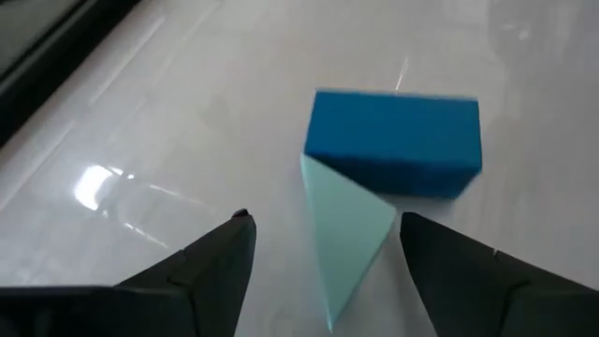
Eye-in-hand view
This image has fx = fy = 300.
How much should the claw move across and up or down to aim at the blue block at (398, 140)? Answer in millimeters. -> Right 21 millimeters, up 31 millimeters
